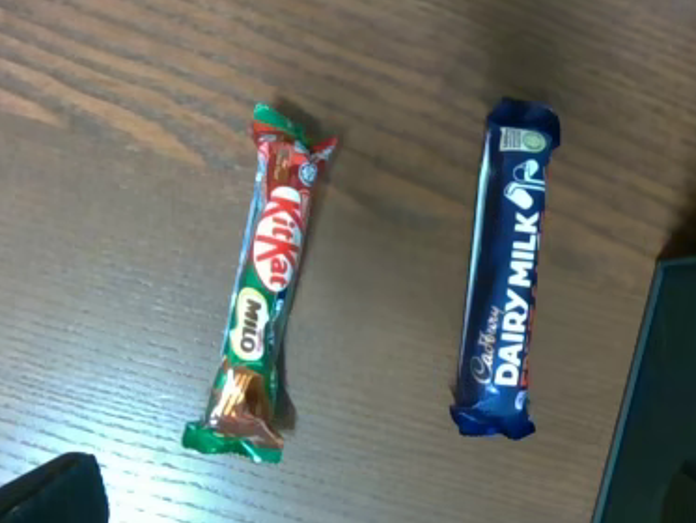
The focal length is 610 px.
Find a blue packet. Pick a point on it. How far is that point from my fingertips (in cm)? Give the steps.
Where the fingertips would meet: pixel (372, 488), depth ≈ 9.5 cm
Blue packet: pixel (491, 413), depth ≈ 25.5 cm
Ahead = object depth - fingertip depth = 25.5 - 9.5 = 16.0 cm
Right of the fingertips ≈ 4.9 cm
Down from the fingertips ≈ 2.5 cm
Total distance = sqrt(ahead^2 + right^2 + down^2) = sqrt(16.0^2 + 4.9^2 + 2.5^2) = 16.9 cm
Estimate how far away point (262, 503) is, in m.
0.260
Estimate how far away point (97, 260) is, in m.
0.254
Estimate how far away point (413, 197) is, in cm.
27.4
